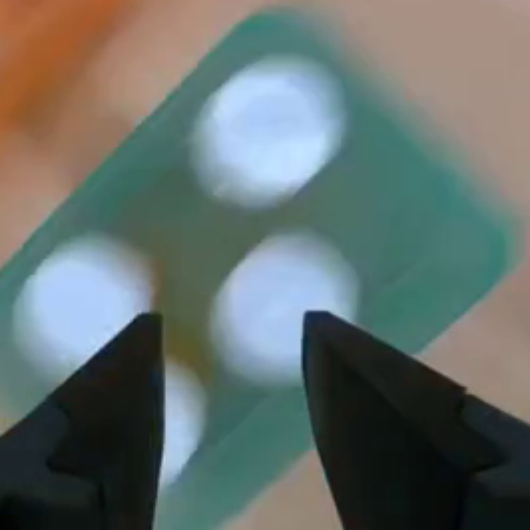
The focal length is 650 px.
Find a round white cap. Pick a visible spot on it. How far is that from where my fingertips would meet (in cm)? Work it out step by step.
Where the fingertips would meet: at (244, 345), depth ~ 10.9 cm
Round white cap: at (86, 291), depth ~ 23.5 cm
Ahead = object depth - fingertip depth = 23.5 - 10.9 = 12.6 cm
Right of the fingertips ~ -4.5 cm
Down from the fingertips ~ 0.2 cm
Straight-line distance = sqrt(ahead**2 + right**2 + down**2) = sqrt(12.6**2 + (-4.5)**2 + 0.2**2) = 13.4 cm
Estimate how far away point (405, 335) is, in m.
0.228
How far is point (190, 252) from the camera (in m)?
0.242
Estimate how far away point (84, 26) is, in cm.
29.6
